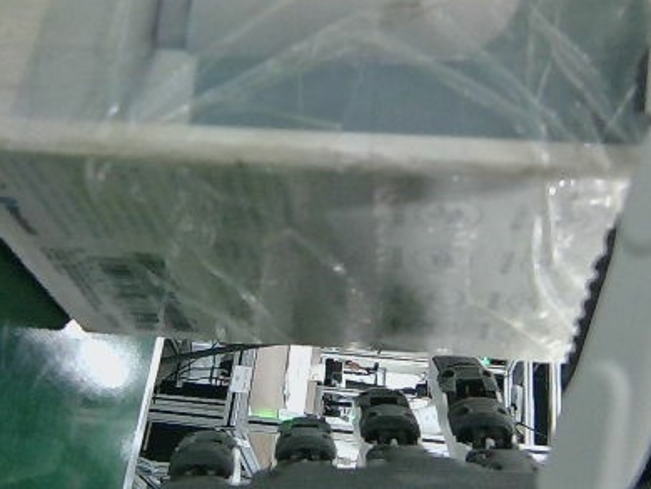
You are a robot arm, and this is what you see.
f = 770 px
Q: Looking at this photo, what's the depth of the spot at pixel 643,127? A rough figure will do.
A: Approx. 0.10 m
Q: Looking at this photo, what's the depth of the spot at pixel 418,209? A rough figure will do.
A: Approx. 0.12 m
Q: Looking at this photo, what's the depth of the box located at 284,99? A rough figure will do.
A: Approx. 0.11 m
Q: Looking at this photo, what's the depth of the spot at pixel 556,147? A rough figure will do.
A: Approx. 0.11 m
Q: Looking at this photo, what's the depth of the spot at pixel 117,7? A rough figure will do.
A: Approx. 0.12 m
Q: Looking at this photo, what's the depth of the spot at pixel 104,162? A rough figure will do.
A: Approx. 0.11 m
